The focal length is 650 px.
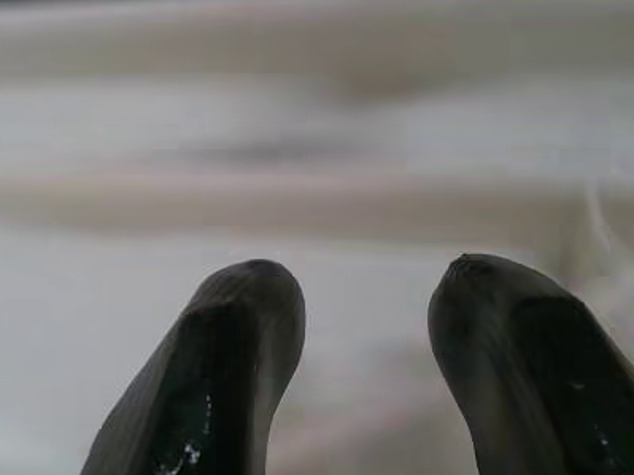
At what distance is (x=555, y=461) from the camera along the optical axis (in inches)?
2.38

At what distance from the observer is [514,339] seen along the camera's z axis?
71 millimetres

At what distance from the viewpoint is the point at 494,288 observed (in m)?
0.08

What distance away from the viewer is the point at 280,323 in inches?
3.45

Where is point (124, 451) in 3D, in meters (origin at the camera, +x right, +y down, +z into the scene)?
(-0.018, 0.020, 0.061)

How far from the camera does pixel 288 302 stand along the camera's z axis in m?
0.09

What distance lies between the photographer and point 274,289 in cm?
8.9

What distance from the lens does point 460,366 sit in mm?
87

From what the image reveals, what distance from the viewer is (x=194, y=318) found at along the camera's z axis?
0.07m

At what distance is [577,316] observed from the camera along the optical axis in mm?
70
